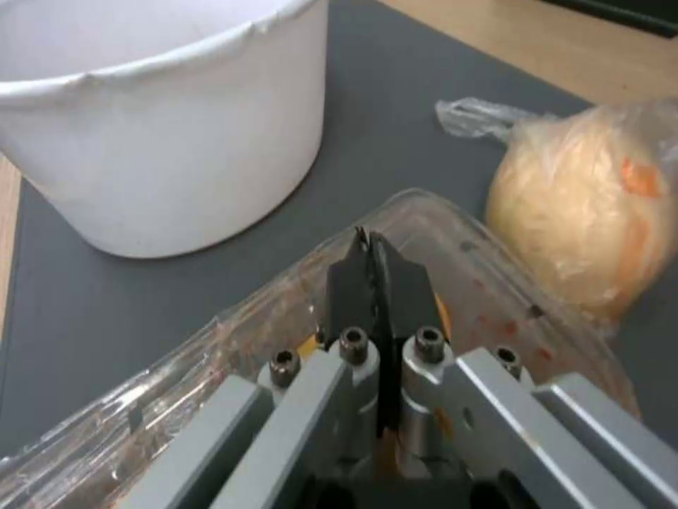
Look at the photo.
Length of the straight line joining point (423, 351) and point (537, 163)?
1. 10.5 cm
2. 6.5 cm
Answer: 1
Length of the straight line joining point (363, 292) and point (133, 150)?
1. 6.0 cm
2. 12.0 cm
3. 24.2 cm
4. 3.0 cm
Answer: 2
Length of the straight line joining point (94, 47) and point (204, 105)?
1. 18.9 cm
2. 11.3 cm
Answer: 1
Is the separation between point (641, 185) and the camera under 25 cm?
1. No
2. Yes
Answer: 2
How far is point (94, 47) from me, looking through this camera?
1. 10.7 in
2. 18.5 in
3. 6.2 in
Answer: 1
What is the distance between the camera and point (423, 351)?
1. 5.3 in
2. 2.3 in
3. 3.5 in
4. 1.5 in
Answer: 3
